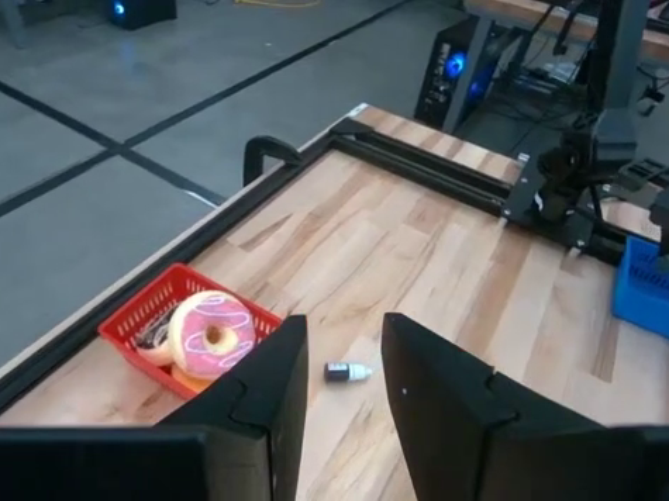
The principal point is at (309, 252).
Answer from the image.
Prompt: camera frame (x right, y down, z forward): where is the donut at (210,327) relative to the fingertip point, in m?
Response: [-0.100, 0.050, 0.311]

